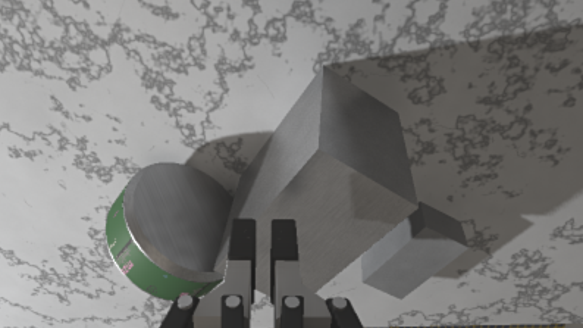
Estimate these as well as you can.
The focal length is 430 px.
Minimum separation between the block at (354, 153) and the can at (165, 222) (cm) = 1.0
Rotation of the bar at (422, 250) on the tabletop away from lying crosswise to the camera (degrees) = 61
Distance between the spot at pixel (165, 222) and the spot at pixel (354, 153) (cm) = 11.8
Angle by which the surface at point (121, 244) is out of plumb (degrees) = 48
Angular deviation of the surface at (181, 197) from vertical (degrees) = 0
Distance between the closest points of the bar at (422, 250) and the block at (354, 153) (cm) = 5.6
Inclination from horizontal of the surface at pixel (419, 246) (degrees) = 1
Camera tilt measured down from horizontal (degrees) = 53
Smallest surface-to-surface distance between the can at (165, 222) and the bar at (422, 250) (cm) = 9.3
